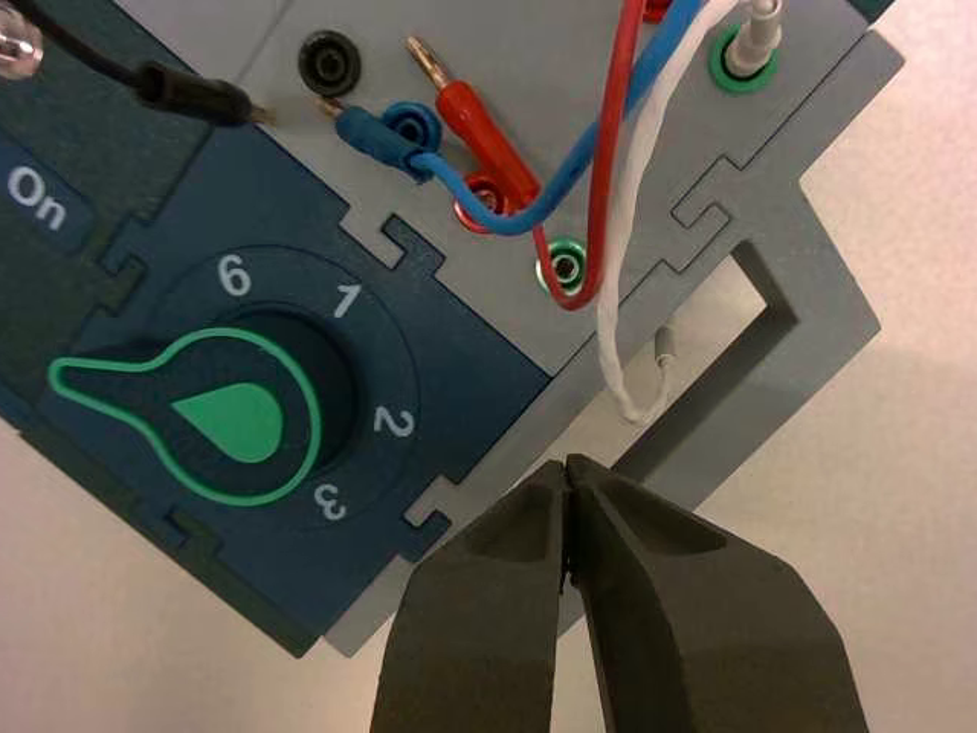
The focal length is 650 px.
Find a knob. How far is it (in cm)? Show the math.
Location: (238, 397)
Opposite edges: (190, 333), (230, 504)
Span in pixels = √((230 - 190)² + (504 - 333)²) = 176 px
Physical span ≈ 4.0 cm
Depth = focal length · physical span / span in pixels = 650 · 4.0 / 176 = 14.8 cm
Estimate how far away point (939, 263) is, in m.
0.221
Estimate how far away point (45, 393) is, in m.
0.172
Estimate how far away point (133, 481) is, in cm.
17.4
